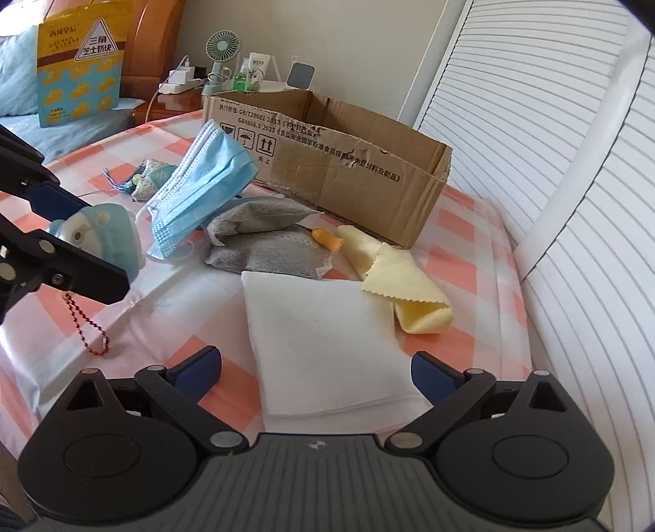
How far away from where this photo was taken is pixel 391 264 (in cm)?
20.6

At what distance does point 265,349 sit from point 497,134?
0.639m

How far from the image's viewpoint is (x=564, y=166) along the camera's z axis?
32.8cm

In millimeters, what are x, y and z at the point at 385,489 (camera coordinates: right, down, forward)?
(11, 35, 41)

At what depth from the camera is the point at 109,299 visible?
0.112 metres

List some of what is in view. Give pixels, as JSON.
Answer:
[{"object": "yellow-blue bag", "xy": [77, 61]}]

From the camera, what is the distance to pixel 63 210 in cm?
11.3

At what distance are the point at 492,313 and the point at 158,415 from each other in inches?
10.63

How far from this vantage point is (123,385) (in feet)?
0.253

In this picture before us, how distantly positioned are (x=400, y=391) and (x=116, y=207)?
167 mm

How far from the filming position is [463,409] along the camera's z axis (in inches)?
2.55

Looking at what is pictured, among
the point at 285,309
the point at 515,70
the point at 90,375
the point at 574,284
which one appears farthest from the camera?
the point at 515,70

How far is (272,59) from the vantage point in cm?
80.6

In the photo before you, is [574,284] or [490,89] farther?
[490,89]

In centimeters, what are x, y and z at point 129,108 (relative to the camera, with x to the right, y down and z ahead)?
(-50.8, -46.8, 61.7)

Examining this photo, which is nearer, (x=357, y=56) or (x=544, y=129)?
(x=544, y=129)

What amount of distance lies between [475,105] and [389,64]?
41.0 cm

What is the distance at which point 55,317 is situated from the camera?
0.437ft
